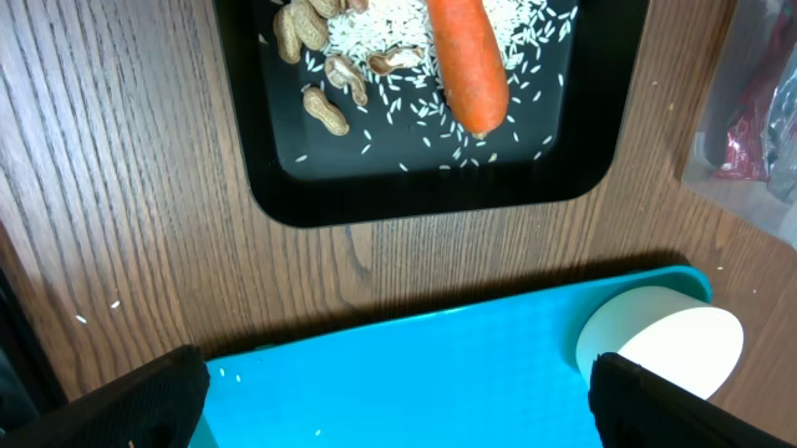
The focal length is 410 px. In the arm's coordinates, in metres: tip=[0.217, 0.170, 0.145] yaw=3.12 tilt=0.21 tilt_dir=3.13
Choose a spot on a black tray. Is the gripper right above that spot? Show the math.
Black tray: at (353, 187)
Going straight down, the gripper lands at: (342, 169)
Gap right in the picture ≈ 0.005 m
Gap up in the picture ≈ -0.010 m
Picture right, in the arm's axes = (cos(yaw), sin(yaw)) = (cos(3.12), sin(3.12)) = (-1.000, 0.022)
Picture up, in the arm's axes = (-sin(yaw), cos(yaw)) = (-0.022, -1.000)
Move = gap right × picture right + gap up × picture up = 0.005 × (-1.000, 0.022) + (-0.010) × (-0.022, -1.000) = (-0.005, 0.010) m
New position = tip + move = (0.217, 0.170) + (-0.005, 0.010) = (0.212, 0.180) m
Length of the move = √((-0.005)² + 0.010²) = 0.011 m
Lined up (within 0.02 m)? 0.011 < 0.02, so yes
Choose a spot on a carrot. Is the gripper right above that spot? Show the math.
Carrot: at (468, 54)
Going straight down, the gripper lands at: (342, 169)
Gap right in the picture ≈ 0.058 m
Gap up in the picture ≈ 0.062 m
Picture right, in the arm's axes = (cos(yaw), sin(yaw)) = (cos(3.12), sin(3.12)) = (-1.000, 0.022)
Picture up, in the arm's axes = (-sin(yaw), cos(yaw)) = (-0.022, -1.000)
Move = gap right × picture right + gap up × picture up = 0.058 × (-1.000, 0.022) + 0.062 × (-0.022, -1.000) = (-0.059, -0.061) m
New position = tip + move = (0.217, 0.170) + (-0.059, -0.061) = (0.158, 0.109) m
Length of the move = √((-0.059)² + (-0.061)²) = 0.085 m
Lined up (within 0.02 m)? 0.085 ≥ 0.02, so no
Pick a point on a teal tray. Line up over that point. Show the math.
Teal tray: at (457, 377)
Going straight down, the gripper lands at: (342, 169)
Gap right in the picture ≈ 0.082 m
Gap up in the picture ≈ -0.178 m
Picture right, in the arm's axes = (cos(yaw), sin(yaw)) = (cos(3.12), sin(3.12)) = (-1.000, 0.022)
Picture up, in the arm's axes = (-sin(yaw), cos(yaw)) = (-0.022, -1.000)
Move = gap right × picture right + gap up × picture up = 0.082 × (-1.000, 0.022) + (-0.178) × (-0.022, -1.000) = (-0.078, 0.180) m
New position = tip + move = (0.217, 0.170) + (-0.078, 0.180) = (0.139, 0.350) m
Length of the move = √((-0.078)² + 0.180²) = 0.196 m
Lined up to begin with (within 0.02 m)? 0.196 ≥ 0.02, so no
